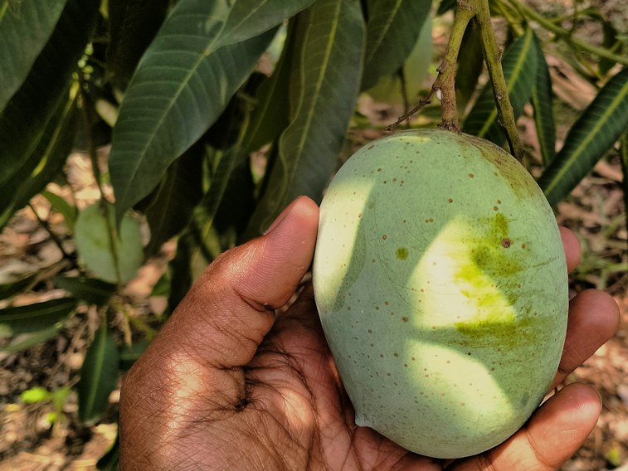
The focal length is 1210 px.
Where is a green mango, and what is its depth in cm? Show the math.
Pixel: (440, 289)
Opposite edges: (419, 129), (463, 455)
Size in the image = sqrt((463 - 419)^2 + (455 - 129)^2) = 329 px
Physical size ≈ 10.4 cm
Distance from the camera = focal length * physical size / size in the image = 1210 * 10.4 / 329 = 38.2 cm
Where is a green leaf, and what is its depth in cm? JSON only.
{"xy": [184, 78], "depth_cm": 41.7}
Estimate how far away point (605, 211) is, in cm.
79.8
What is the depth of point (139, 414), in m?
0.433
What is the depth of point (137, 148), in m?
0.413
